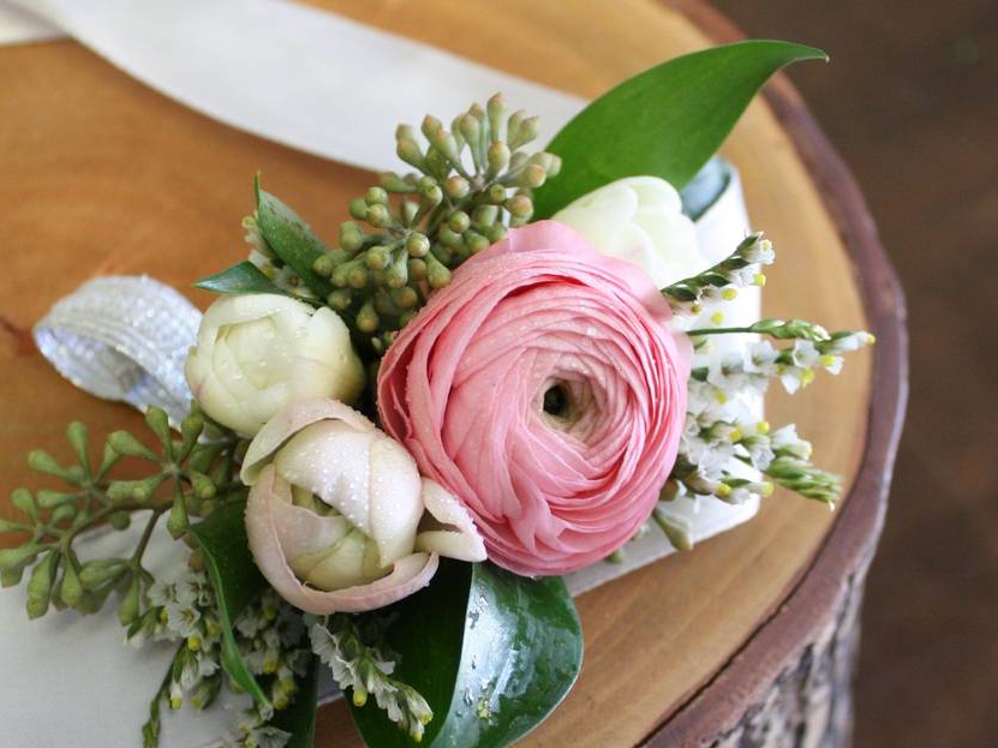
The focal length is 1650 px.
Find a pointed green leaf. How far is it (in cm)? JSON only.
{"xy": [663, 119], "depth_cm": 27.0}
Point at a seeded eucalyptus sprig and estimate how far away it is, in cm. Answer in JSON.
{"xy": [113, 506], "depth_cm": 24.8}
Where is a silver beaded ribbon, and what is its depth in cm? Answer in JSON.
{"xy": [124, 341], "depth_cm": 26.6}
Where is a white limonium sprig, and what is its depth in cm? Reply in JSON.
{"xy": [745, 384], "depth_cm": 24.3}
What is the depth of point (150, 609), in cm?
23.9
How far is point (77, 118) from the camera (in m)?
0.321
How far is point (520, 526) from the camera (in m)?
0.223
